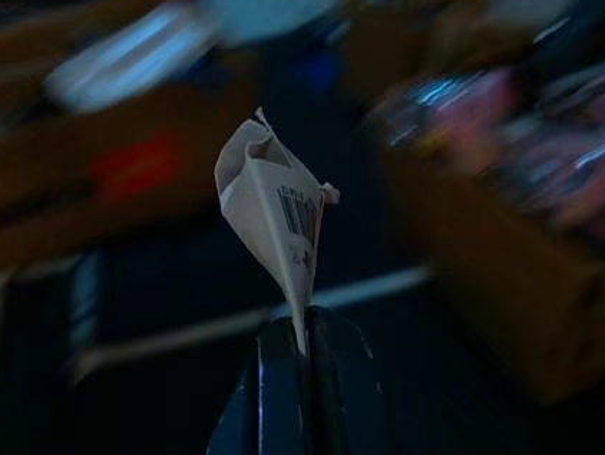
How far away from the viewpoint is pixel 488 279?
893mm

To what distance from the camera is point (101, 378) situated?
42.09 inches

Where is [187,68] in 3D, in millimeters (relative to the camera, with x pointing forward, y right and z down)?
(733, -145, -200)

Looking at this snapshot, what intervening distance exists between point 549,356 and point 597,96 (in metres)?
0.367

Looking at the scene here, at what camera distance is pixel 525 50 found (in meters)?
1.090

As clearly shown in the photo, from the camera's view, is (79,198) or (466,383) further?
(466,383)

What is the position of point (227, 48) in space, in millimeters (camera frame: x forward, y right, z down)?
(754, -97, -230)

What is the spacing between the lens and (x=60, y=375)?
108.1 centimetres

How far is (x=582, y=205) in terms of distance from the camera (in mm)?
757

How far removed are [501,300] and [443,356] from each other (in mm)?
175

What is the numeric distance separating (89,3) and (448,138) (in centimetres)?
57.9

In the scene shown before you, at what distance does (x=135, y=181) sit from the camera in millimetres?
722

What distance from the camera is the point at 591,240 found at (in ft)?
2.419

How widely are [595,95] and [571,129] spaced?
56 mm

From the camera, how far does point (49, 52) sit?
876 mm
